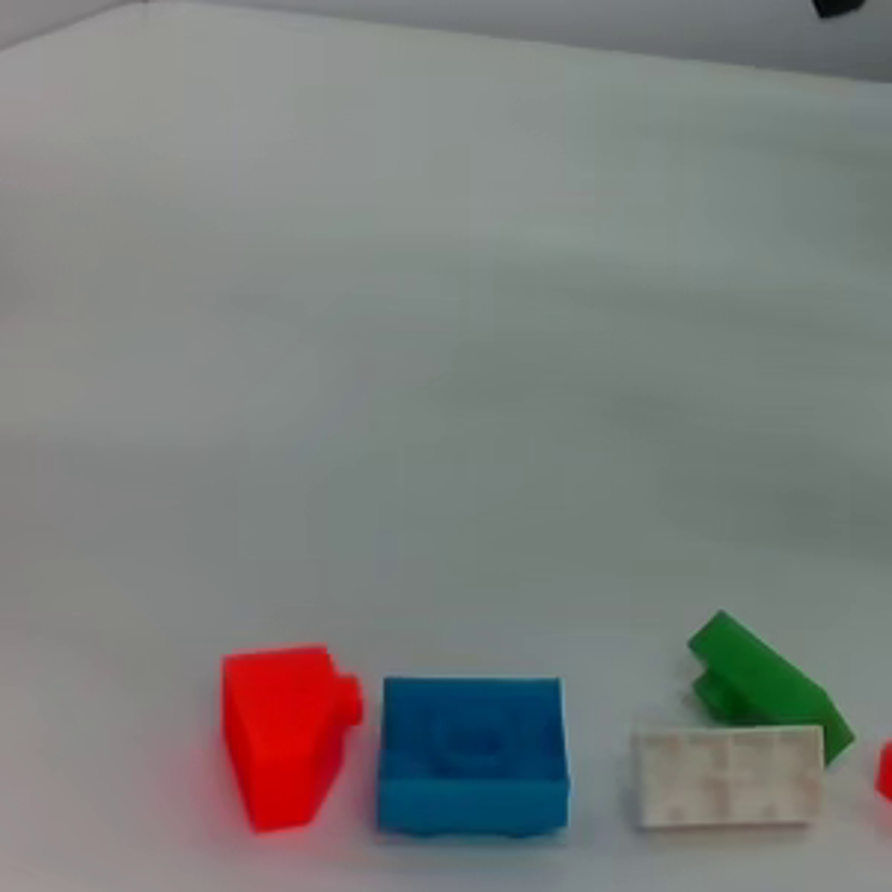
If you subtract the horizontal image position of the green brick at 747,685 from that of the red block at 289,706, measured from the left edge, is the result positive?
no
Which way would a fan aimed from the red block at 289,706 at the green brick at 747,685 push the air, left or right as seen by the camera?
right
